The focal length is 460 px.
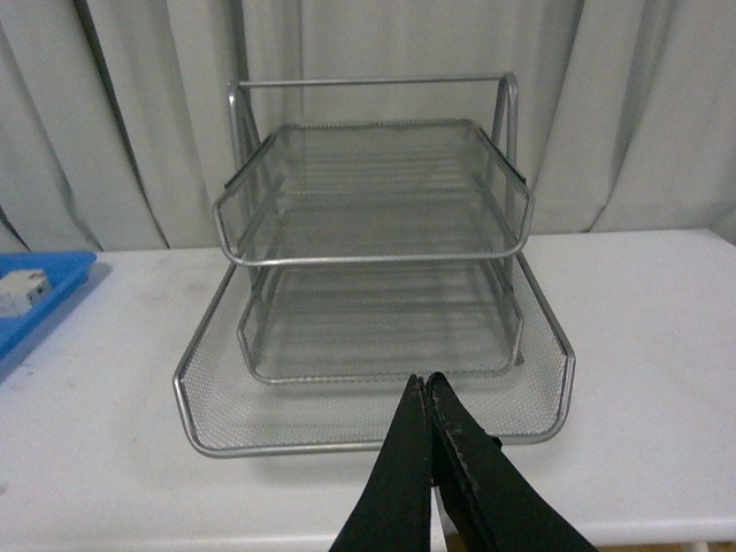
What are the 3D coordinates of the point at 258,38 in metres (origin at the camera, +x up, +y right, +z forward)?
(0.285, -0.129, 0.532)

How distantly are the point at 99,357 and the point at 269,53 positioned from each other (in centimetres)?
39.8

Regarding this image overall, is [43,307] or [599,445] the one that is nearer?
[599,445]

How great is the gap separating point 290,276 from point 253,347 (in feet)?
0.528

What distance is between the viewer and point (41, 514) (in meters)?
0.347

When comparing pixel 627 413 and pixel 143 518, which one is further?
pixel 627 413

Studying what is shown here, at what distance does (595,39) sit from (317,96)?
13.48 inches

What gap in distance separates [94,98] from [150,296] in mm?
254

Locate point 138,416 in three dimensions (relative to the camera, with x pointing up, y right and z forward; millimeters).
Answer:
(-126, -214, 424)

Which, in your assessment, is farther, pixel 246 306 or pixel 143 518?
pixel 246 306

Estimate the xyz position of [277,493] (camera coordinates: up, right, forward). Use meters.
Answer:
(-0.165, -0.070, 0.354)

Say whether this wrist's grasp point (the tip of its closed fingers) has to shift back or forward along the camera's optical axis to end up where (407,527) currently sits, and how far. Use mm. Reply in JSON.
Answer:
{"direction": "back", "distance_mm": 40}

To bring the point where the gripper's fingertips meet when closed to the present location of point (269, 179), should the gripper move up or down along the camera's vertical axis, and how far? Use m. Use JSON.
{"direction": "up", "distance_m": 0.141}

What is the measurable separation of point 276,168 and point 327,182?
0.346 ft

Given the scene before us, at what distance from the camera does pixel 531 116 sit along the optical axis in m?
0.608

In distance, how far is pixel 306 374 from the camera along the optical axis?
1.513 ft

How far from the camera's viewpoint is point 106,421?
0.420m

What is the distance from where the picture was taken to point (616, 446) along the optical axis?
0.381 metres

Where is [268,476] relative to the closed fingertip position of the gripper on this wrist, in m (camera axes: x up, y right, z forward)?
(-0.134, -0.088, 0.266)

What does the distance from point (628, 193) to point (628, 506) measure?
1.545ft

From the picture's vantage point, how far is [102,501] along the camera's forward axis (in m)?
0.354

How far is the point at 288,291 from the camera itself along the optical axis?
583mm

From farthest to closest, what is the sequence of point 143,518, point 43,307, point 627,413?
point 43,307
point 627,413
point 143,518

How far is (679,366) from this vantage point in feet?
1.504

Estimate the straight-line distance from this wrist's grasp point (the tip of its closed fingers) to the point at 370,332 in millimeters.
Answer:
414

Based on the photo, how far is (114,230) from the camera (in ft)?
2.212

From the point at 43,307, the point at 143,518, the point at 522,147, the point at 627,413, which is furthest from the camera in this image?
the point at 522,147
